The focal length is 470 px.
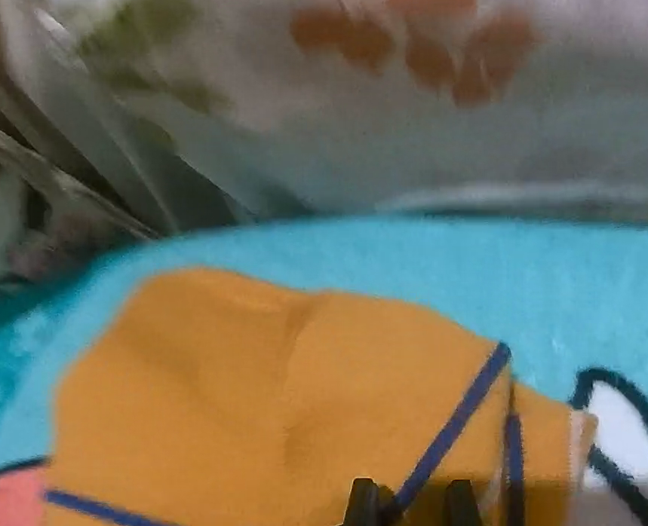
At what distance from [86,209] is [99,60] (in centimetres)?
19.6

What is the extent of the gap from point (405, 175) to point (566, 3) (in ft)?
0.37

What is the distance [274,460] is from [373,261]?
126mm

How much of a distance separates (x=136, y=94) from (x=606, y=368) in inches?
9.87

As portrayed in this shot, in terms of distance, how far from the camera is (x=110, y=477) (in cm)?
13.2

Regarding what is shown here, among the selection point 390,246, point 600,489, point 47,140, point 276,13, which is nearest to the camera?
point 600,489

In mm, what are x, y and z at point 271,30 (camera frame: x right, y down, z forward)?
(-23, -88, 158)

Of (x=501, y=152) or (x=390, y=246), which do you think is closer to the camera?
(x=501, y=152)

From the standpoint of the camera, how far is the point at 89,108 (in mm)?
284

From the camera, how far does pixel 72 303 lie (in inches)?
13.32

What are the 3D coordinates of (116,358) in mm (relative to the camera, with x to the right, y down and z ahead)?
(-88, 35, 177)

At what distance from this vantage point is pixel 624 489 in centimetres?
12.3

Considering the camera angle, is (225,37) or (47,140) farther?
(47,140)

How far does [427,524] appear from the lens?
4.20 inches

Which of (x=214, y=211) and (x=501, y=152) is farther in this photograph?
(x=214, y=211)

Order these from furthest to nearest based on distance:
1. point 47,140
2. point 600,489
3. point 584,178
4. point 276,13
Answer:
point 47,140 > point 584,178 > point 276,13 > point 600,489

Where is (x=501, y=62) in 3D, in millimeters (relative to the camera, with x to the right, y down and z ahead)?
(56, -72, 141)

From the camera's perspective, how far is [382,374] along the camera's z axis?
0.468 ft

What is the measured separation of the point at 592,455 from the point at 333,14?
18.3 cm

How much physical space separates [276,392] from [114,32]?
0.560 feet

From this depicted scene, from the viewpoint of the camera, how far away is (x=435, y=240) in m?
0.22

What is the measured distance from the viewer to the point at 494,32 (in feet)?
0.43

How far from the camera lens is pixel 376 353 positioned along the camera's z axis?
0.490 ft
